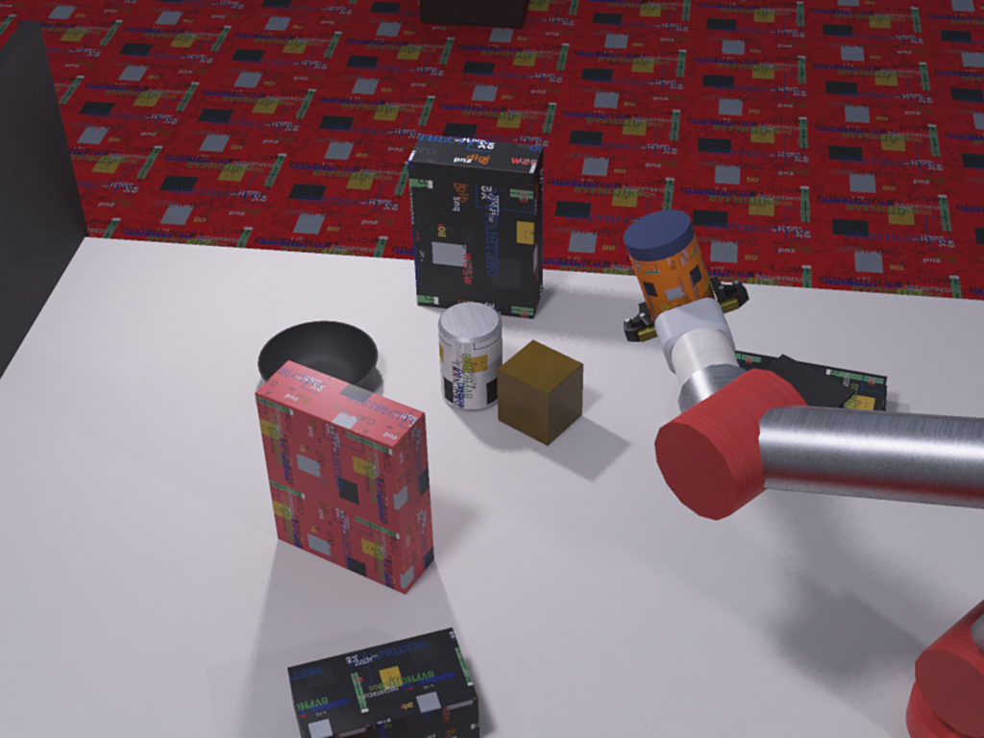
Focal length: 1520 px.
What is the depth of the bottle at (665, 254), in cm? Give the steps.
Real size ≈ 9.4 cm
Edge pixels: (651, 213), (683, 305)
Apparent size = √((683 - 651)² + (305 - 213)²) = 97 px
Distance from the camera = focal length × real size / apparent size = 1520 × 9.4 / 97 = 147.3 cm
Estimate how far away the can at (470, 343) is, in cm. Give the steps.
Real size ≈ 12.6 cm
Edge pixels: (470, 303), (470, 409)
Apparent size = 409 - 303 = 106 px
Distance from the camera = focal length × real size / apparent size = 1520 × 12.6 / 106 = 180.7 cm
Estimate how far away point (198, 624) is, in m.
1.55
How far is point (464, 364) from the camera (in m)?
1.74
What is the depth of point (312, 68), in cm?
392.7
